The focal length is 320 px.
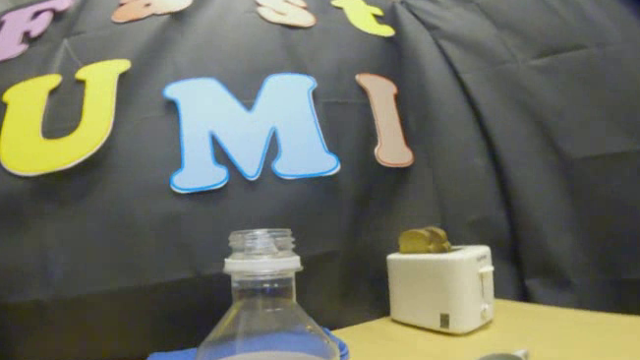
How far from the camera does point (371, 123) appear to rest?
836 millimetres

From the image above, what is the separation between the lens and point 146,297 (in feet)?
1.593

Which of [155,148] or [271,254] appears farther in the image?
[155,148]

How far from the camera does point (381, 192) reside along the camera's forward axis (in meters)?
0.775

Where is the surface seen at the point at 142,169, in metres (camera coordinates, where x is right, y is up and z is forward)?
(-0.352, 0.038, 0.561)

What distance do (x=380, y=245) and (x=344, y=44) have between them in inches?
27.32

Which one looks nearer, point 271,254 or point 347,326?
point 271,254

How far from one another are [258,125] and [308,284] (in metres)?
0.411

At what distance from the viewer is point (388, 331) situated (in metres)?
0.536

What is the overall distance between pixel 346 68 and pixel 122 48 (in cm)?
61.6

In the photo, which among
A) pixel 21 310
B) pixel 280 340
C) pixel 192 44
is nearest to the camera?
pixel 280 340

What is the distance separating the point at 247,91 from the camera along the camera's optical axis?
0.719 meters

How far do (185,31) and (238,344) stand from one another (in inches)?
35.37

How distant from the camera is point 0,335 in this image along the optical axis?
313 millimetres

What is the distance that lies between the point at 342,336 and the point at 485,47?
3.435 feet

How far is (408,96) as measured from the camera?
3.120 feet

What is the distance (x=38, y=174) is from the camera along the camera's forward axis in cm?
46.5

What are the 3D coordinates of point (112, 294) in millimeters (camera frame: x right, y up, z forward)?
(-389, -232, 459)

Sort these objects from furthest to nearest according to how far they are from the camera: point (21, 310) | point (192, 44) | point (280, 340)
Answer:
point (192, 44)
point (21, 310)
point (280, 340)

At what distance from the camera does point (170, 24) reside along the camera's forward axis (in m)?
0.726

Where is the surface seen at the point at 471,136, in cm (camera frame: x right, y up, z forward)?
(46.3, 17.2, 88.0)

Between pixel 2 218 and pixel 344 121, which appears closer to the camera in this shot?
pixel 2 218

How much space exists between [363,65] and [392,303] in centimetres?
76.0
